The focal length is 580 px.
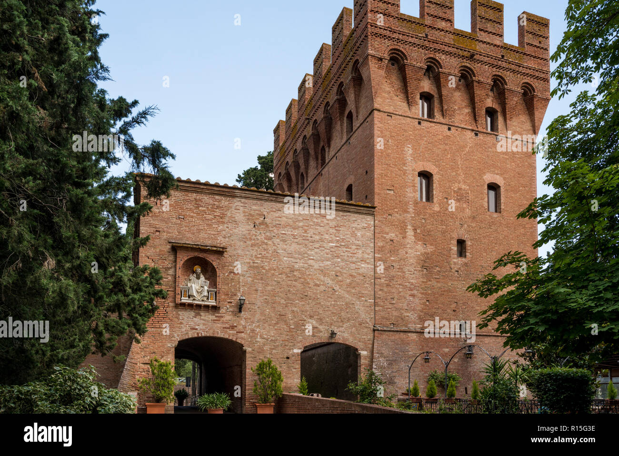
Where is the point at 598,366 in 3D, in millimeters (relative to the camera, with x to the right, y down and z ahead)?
(10748, 5148, 21547)

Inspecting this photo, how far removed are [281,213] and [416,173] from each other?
5.91 m

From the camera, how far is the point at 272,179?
40.8m

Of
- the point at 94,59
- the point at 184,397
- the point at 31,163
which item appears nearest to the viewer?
the point at 31,163

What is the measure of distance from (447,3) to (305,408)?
1752 centimetres

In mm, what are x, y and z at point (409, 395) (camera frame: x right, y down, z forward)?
(3293, 5532, 19141)

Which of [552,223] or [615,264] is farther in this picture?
[552,223]

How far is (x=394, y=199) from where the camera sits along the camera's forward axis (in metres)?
22.1

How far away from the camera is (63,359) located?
1178cm

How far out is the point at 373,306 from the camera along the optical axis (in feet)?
67.9

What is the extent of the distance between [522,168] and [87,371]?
19.4 metres

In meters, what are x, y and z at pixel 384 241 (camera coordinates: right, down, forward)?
(2.79, 0.49, 21.47)

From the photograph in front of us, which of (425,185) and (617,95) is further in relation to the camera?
(425,185)

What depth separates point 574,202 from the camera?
12414 mm

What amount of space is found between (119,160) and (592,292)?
409 inches

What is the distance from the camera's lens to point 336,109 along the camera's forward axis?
25.8 meters

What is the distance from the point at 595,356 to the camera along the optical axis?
40.7 feet

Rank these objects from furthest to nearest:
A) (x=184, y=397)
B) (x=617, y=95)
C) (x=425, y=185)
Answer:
(x=184, y=397), (x=425, y=185), (x=617, y=95)

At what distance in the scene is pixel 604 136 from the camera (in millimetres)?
13930

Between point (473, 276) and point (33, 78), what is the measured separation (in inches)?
665

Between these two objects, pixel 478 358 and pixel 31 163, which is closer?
pixel 31 163

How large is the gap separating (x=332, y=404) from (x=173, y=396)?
16.9 feet

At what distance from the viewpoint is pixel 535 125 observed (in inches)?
997
